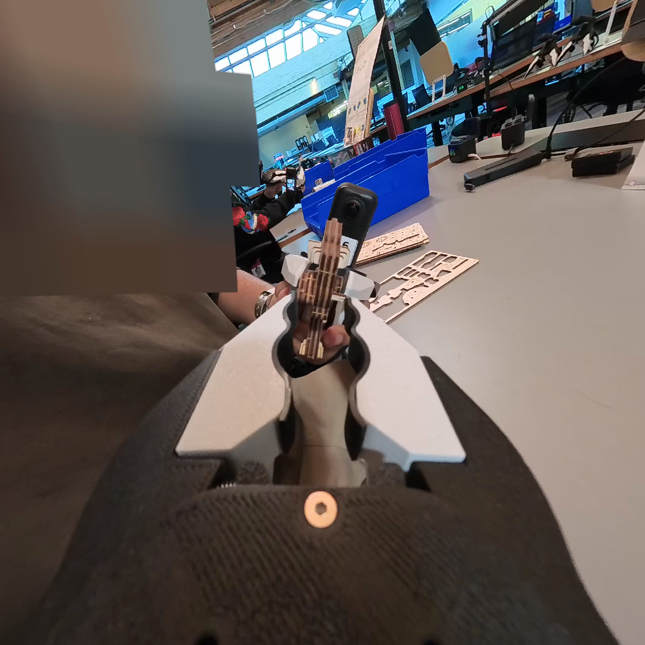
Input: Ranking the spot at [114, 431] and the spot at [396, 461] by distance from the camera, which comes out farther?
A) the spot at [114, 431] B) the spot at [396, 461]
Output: A)
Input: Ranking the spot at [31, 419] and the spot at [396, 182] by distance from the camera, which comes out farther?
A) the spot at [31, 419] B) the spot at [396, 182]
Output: B)
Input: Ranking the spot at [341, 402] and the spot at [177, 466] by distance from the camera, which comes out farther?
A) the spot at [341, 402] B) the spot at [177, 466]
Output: A)
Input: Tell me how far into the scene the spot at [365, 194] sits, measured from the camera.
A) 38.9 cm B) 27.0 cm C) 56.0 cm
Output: B)
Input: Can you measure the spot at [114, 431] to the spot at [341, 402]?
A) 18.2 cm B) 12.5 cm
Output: A)
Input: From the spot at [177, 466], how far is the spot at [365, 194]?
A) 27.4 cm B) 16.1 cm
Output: A)
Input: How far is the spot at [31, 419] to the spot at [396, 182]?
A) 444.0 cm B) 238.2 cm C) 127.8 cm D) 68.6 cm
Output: D)
